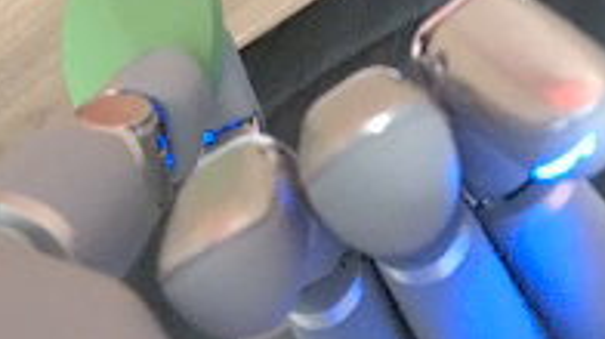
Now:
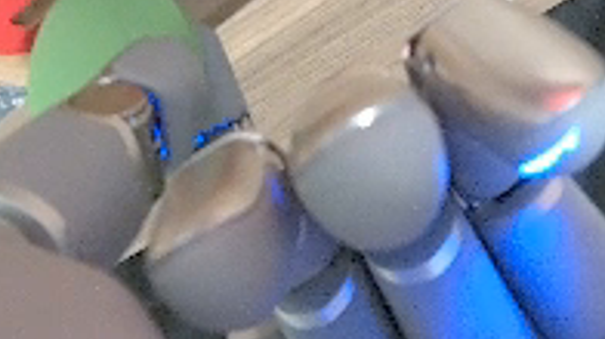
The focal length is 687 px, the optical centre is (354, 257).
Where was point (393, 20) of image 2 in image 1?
out of view
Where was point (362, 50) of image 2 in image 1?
out of view
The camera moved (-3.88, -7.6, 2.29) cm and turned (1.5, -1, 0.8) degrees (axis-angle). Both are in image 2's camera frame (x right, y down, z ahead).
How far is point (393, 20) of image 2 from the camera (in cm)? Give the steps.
In image 1: out of view, so can't triangulate
Depth ≈ 41.6 cm
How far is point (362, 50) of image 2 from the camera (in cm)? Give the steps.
In image 1: out of view, so can't triangulate
Depth ≈ 43.6 cm
